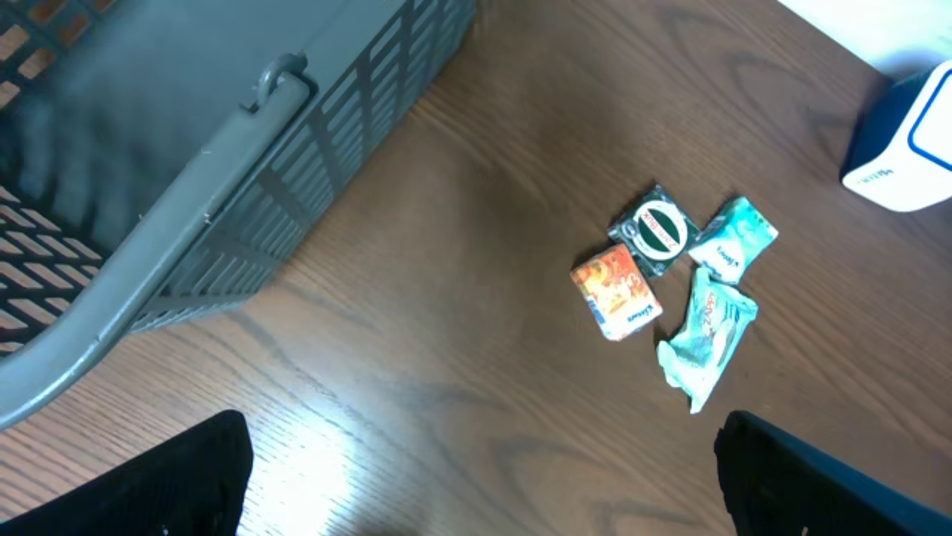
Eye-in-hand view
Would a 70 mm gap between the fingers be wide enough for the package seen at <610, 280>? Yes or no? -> Yes
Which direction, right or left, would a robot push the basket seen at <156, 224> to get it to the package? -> Right
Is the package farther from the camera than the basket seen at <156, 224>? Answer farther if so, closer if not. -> Farther
